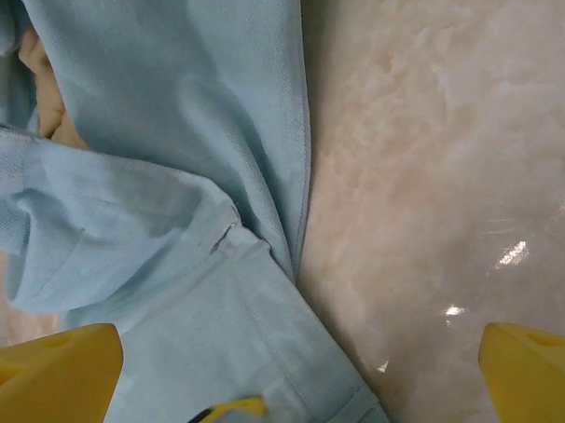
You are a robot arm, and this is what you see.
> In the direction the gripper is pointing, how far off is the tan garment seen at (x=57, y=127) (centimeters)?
Close to 22 cm.
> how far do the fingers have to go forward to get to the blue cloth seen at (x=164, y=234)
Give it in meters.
Approximately 0.18 m.
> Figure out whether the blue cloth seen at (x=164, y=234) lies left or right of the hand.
Left, that's it.
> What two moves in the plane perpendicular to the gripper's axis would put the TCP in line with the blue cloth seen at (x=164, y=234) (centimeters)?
Shift 10 cm left and 7 cm down.
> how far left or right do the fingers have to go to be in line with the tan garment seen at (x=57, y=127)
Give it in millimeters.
Best guess: 190 mm left.
